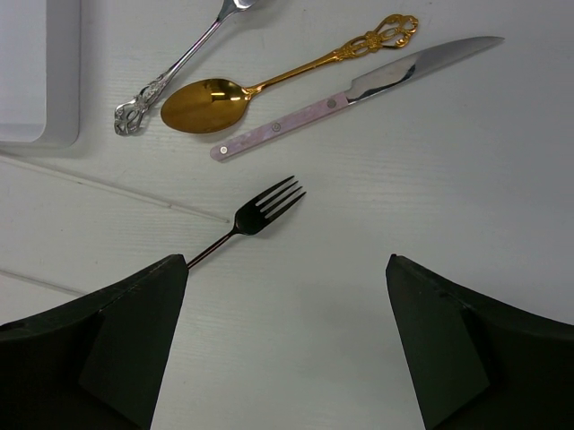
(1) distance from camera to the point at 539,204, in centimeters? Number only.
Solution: 26.0
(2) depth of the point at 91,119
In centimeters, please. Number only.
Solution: 30.4
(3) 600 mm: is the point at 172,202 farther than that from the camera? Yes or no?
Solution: No.
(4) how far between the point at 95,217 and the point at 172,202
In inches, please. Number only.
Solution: 2.9
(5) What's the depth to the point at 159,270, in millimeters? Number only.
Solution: 121
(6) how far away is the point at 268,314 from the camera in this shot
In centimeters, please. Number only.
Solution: 29.1
